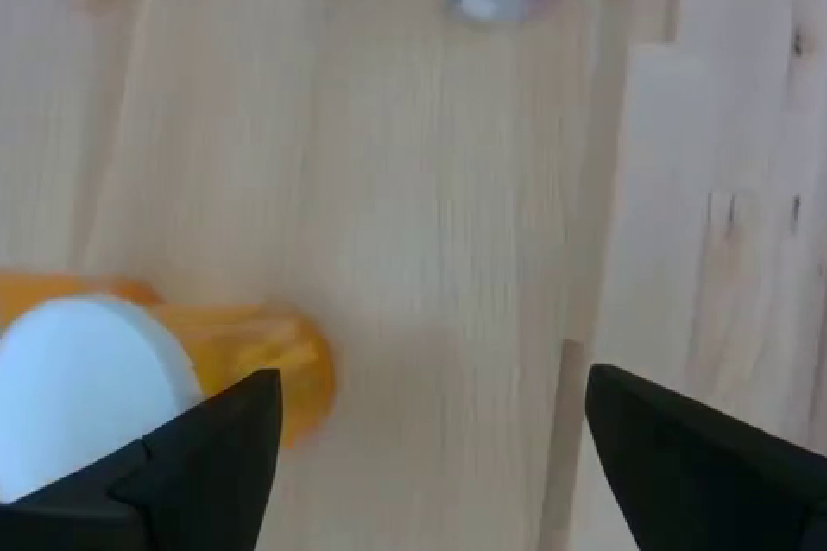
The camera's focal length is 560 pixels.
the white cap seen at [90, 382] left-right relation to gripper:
left
